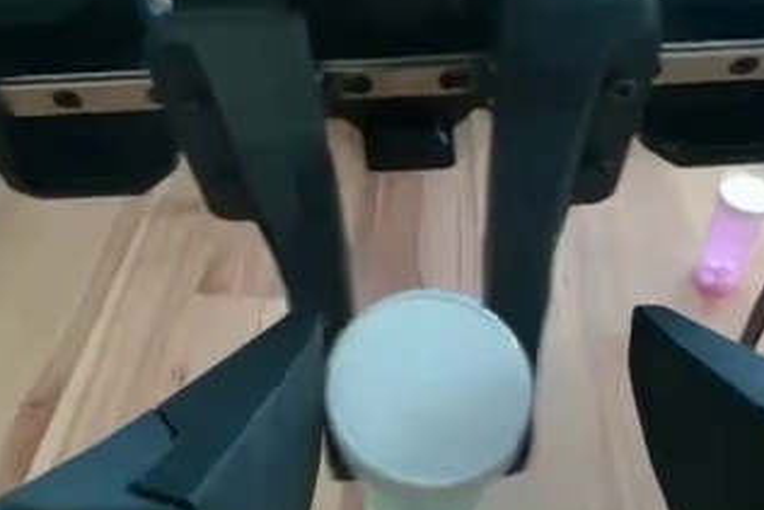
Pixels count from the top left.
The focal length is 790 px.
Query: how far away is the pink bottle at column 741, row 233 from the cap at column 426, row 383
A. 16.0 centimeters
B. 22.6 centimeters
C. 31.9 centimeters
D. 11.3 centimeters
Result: C
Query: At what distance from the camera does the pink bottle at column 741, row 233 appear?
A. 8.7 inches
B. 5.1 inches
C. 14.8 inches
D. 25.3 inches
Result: C
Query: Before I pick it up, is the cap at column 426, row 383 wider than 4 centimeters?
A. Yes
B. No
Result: B
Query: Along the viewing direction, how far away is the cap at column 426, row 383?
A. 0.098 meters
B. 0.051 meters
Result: A
